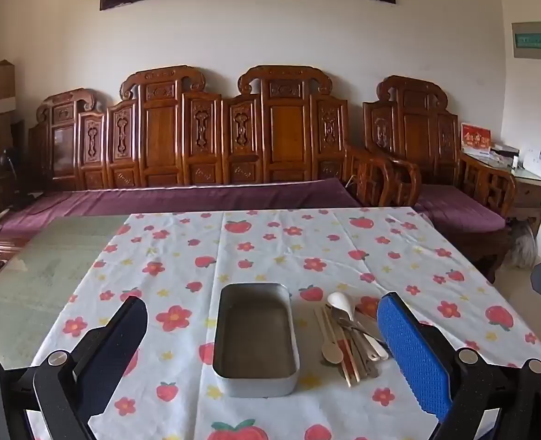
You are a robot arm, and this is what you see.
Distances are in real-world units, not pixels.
<question>Distance between the point at (280, 304) and the point at (260, 94) please
No need to be exact. Write numbers in words.</question>
<answer>One thousand two hundred fifty-six millimetres</answer>
<question>Estimate how far the point at (306, 319) lies from the point at (414, 201) in the physical scene. No need to be exact. Write numbers in words.</question>
<answer>Eight hundred three millimetres</answer>
<question>Which is the more distant of the point at (306, 319) and the point at (459, 192)?</question>
<answer>The point at (459, 192)</answer>
<question>how far between the point at (459, 192) and the point at (164, 252)
No need to be exact. Write numbers in words.</question>
<answer>One thousand six hundred twelve millimetres</answer>
